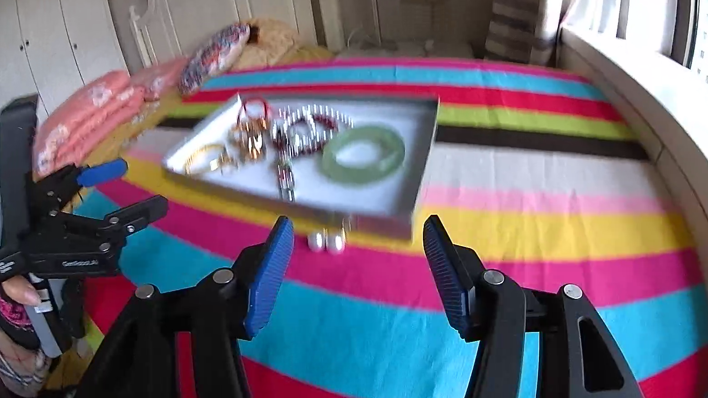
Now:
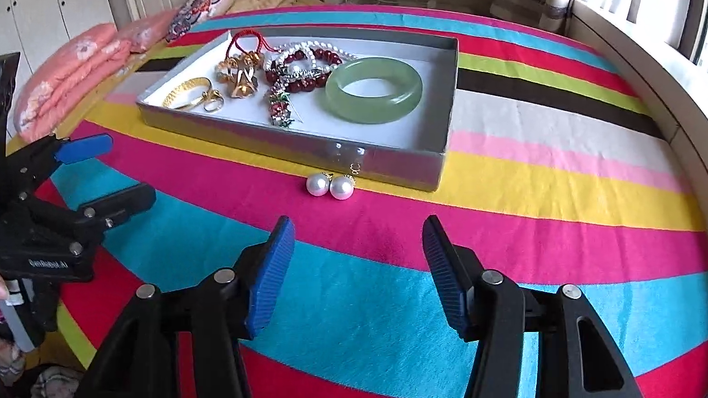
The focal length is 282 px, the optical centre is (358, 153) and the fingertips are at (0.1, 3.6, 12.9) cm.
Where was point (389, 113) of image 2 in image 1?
[375, 176]
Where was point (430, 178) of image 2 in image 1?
[407, 234]
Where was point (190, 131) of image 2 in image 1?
[210, 192]
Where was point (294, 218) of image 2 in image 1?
[297, 263]
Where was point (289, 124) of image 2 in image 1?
[294, 191]
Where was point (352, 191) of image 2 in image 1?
[344, 247]
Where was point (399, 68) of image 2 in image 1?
[386, 133]
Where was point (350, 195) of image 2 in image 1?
[342, 250]
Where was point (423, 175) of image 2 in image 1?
[401, 232]
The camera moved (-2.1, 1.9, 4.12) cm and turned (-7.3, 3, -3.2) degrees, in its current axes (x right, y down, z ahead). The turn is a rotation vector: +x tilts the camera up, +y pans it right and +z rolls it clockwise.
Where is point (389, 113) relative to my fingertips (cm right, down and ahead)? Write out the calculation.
Same point in image 1: (375, 176)
Lens distortion: small
Without the rotation = (375, 176) rotated by (7.3, -3, 3.2) degrees = (360, 141)
Disparity in x = 360 - 389 = -29 px
Pixels from centre = 360 - 358 = 2 px
Depth = (focal length * move right - pixels from centre * move ahead) / disparity = (282 * (-2.1) - 2 * 4.12) / (-29) = (-592.2 - 8.24) / (-29) = -600.44 / (-29) = 20.7 cm
Right of the camera = (x - centre x) * depth / focal length = (389 - 358) * 20.7 / 282 = 2.3 cm
Down from the camera = (y - centre y) * depth / focal length = (113 - 153) * 20.7 / 282 = -2.9 cm
From the fingertips = (right, down, depth) - fingertips = (2.3, -2.9, 20.7) - (0.1, 3.6, 12.9) = (2.2, -6.5, 7.8) cm
Between the fingers? no
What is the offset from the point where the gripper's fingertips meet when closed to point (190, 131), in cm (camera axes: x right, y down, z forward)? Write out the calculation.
Same point in image 1: (210, 192)
Lens distortion: too large to triangulate
Depth: about 20.8 cm
Right of the camera: about -14.3 cm
Down from the camera: about -1.9 cm
From the fingertips = (right, down, depth) - fingertips = (-14.3, -1.9, 20.8) - (0.1, 3.6, 12.9) = (-14.4, -5.5, 7.9) cm
Between the fingers? no
